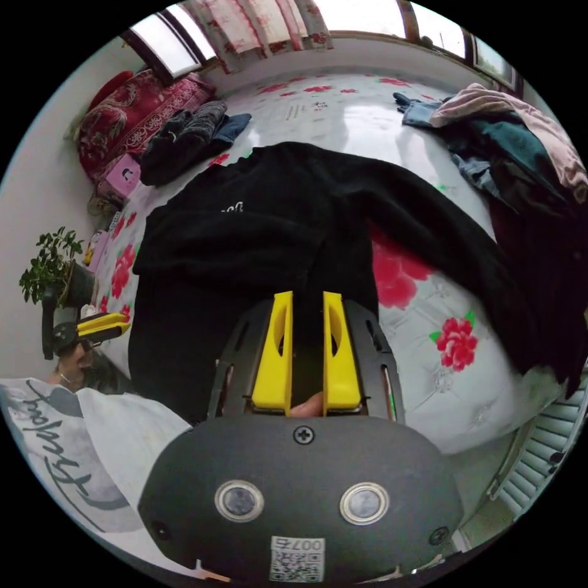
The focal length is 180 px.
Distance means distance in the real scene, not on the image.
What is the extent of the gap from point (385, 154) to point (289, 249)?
13.67 inches

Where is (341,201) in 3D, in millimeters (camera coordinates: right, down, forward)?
(76, -149, 254)

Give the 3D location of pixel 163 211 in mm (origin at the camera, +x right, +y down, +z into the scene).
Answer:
(-367, -233, 380)

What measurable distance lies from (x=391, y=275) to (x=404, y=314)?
0.196ft

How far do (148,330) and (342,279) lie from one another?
412 mm

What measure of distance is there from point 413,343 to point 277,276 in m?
0.216

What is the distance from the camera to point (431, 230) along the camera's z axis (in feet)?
0.697

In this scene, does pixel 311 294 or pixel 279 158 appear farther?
pixel 279 158

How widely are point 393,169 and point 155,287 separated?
54.3cm

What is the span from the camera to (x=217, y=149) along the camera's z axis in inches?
17.93

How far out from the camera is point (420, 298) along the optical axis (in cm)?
21.6

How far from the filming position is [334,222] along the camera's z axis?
25.9 cm

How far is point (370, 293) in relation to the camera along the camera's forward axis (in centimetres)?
22.2

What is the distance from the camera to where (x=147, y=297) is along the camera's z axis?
1.098ft

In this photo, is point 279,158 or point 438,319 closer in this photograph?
point 438,319

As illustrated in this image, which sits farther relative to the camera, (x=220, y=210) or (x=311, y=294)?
(x=220, y=210)

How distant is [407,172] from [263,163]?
12.41 inches

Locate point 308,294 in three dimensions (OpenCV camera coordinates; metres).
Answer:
(0.019, 0.001, 0.240)

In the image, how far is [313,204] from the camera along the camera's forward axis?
0.280 m

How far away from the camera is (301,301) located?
239 mm

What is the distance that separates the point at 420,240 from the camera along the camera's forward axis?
217 millimetres
